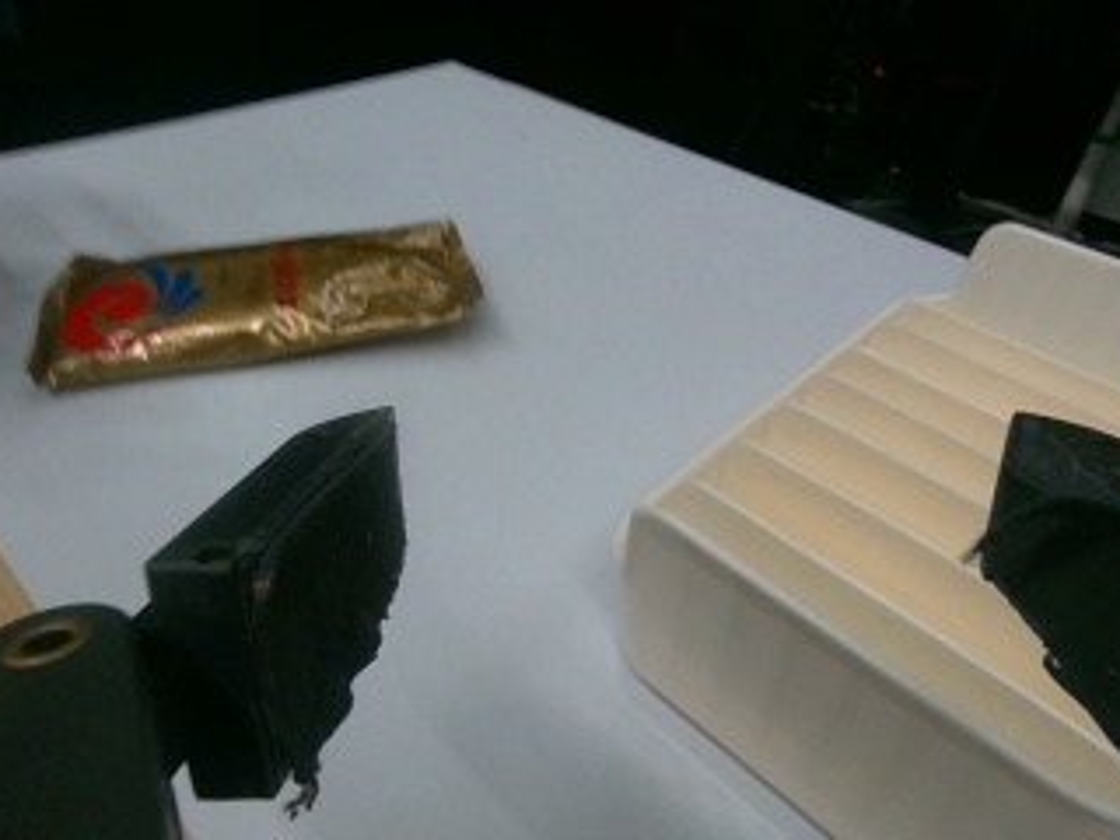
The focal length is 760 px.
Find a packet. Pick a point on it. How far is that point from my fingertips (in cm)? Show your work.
Where the fingertips would meet: pixel (678, 463), depth ≈ 11.2 cm
Packet: pixel (225, 306), depth ≈ 34.6 cm
Forward = object depth - fingertip depth = 34.6 - 11.2 = 23.4 cm
Right of the fingertips ≈ -18.8 cm
Down from the fingertips ≈ -5.8 cm
Total distance = sqrt(forward^2 + right^2 + down^2) = sqrt(23.4^2 + (-18.8)^2 + (-5.8)^2) = 30.6 cm
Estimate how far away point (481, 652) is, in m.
0.25
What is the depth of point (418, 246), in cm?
39.5
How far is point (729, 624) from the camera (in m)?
0.18
